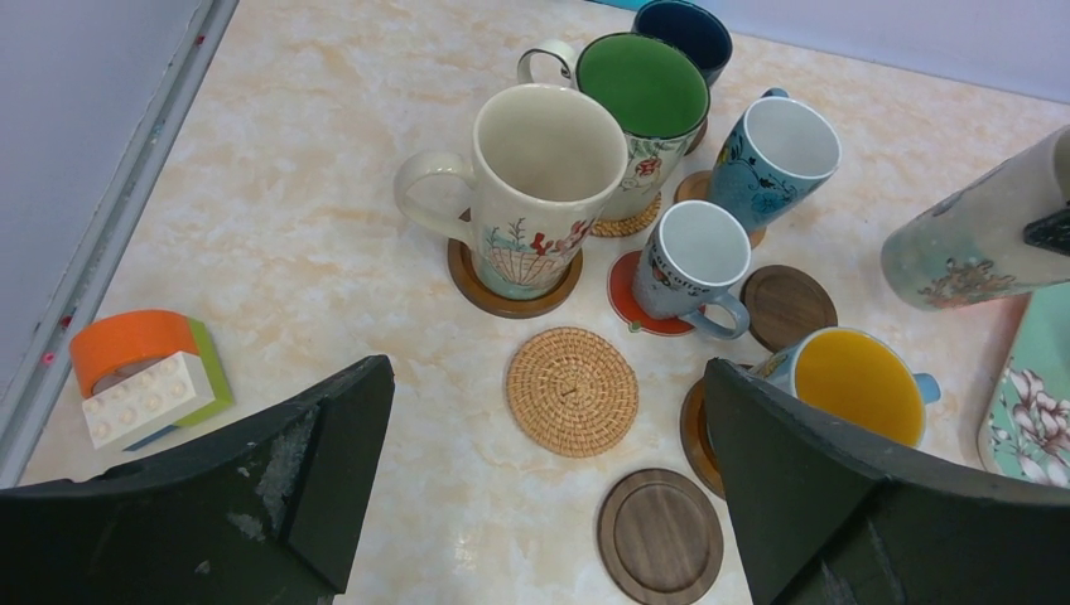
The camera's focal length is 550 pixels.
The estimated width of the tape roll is 3.4 cm.
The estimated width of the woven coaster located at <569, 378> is 9.8 cm.
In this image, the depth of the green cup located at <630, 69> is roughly 42.4 cm.
